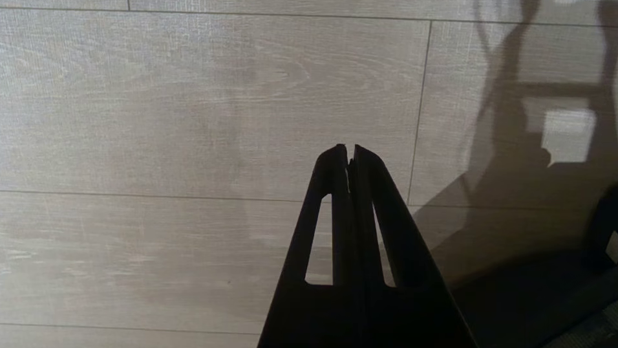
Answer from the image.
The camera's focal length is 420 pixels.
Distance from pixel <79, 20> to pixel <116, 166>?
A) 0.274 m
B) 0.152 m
B
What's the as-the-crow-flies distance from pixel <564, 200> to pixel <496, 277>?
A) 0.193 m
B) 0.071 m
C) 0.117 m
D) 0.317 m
C
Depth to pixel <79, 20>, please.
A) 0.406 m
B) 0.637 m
A
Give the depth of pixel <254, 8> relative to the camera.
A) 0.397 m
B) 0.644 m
A
